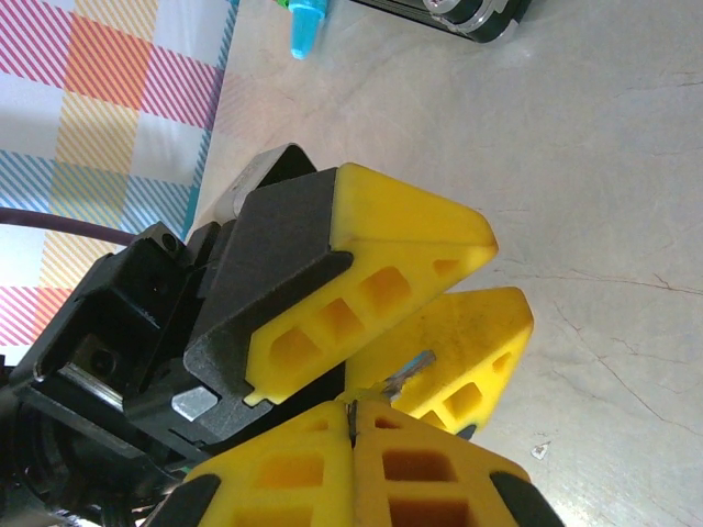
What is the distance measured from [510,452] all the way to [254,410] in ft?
0.554

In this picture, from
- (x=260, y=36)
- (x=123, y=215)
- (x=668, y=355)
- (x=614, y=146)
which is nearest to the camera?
(x=668, y=355)

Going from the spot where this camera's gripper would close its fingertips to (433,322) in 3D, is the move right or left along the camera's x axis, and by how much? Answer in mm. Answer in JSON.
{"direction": "right", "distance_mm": 24}

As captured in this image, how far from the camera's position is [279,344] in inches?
3.63

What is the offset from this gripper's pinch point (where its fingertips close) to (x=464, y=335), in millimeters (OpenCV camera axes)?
(31, -16, 27)

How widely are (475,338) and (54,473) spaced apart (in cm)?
12.9

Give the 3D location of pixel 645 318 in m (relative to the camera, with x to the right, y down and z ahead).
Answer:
(0.121, 0.022, 0.173)

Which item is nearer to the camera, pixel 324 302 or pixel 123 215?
pixel 324 302

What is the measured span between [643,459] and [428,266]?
15.0cm

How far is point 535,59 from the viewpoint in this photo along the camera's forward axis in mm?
219

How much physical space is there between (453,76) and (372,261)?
0.709 ft

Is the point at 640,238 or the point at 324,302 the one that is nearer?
the point at 324,302

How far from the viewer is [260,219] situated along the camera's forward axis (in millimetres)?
109

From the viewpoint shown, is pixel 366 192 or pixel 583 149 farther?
pixel 583 149

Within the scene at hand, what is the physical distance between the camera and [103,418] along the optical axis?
0.099 metres

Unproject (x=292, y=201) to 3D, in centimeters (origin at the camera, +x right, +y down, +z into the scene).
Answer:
(-1.3, -1.6, 10.7)

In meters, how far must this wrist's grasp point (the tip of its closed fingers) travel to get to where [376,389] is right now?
0.024

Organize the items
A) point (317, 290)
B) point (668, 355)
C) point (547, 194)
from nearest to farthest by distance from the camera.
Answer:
point (317, 290)
point (668, 355)
point (547, 194)

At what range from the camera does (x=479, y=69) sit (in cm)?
24.5

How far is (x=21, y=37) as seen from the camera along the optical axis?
0.487m

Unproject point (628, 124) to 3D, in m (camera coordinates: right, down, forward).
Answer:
(0.121, -0.060, 0.183)

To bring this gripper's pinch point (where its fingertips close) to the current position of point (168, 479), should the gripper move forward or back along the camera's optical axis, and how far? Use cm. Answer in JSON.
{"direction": "forward", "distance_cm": 2.7}

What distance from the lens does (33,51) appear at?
496 millimetres

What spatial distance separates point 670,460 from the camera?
0.536 ft

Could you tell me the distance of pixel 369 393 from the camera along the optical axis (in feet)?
0.368

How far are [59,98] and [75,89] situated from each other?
0.021m

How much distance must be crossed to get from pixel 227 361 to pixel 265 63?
44.8 centimetres
